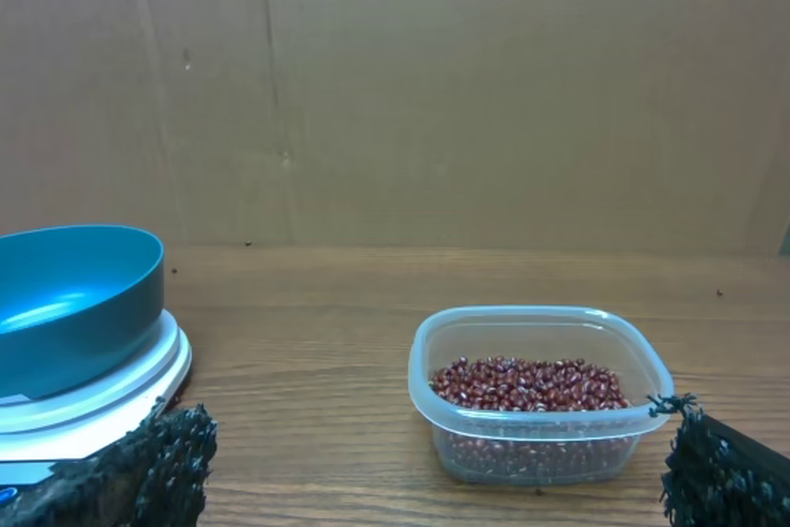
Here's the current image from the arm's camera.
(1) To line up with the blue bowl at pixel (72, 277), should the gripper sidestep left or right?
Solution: left
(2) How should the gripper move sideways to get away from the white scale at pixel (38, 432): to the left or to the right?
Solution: right
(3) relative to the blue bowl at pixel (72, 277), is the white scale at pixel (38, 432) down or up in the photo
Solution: down
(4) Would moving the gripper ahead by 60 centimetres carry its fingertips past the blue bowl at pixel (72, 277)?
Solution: yes
